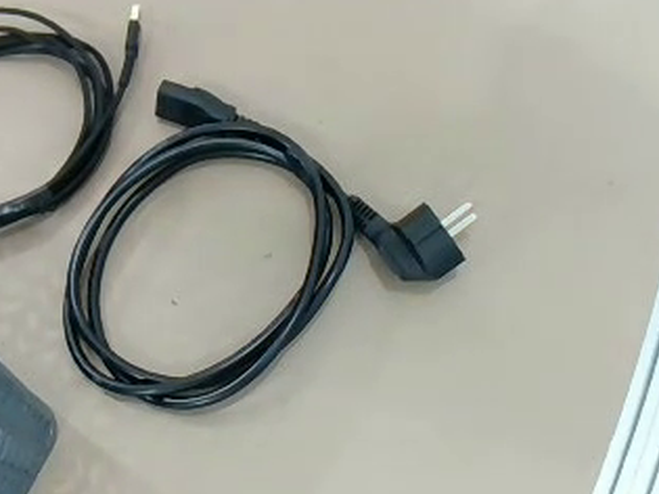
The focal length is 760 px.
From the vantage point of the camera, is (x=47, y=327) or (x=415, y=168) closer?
(x=47, y=327)

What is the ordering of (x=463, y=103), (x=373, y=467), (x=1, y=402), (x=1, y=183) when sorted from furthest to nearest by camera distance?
1. (x=463, y=103)
2. (x=1, y=183)
3. (x=373, y=467)
4. (x=1, y=402)

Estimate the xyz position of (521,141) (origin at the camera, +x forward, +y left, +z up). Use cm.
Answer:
(43.7, -11.4, 6.3)

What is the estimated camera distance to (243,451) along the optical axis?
0.362 metres

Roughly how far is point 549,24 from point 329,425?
11.64 inches

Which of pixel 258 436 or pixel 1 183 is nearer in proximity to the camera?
pixel 258 436

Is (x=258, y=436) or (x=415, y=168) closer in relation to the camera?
(x=258, y=436)

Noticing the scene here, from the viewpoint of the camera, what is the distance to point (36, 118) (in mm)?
431

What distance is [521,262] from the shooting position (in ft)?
1.338

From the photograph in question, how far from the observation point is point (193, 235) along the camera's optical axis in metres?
0.405

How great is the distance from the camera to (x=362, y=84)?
1.463 ft

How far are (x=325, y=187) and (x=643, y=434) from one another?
313 millimetres

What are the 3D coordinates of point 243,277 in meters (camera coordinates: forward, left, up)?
(0.397, 0.045, -0.016)

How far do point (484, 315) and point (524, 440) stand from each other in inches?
2.71

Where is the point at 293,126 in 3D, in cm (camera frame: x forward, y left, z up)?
(43.3, 2.0, 6.9)

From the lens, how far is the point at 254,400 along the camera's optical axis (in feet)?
1.220

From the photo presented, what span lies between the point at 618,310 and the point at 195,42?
294 mm

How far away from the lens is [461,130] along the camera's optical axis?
0.437m

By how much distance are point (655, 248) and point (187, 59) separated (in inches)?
11.80

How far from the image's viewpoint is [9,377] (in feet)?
0.913

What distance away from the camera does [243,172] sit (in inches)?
16.55

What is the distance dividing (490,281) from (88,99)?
0.825 ft

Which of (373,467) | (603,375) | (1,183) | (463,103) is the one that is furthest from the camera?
(463,103)
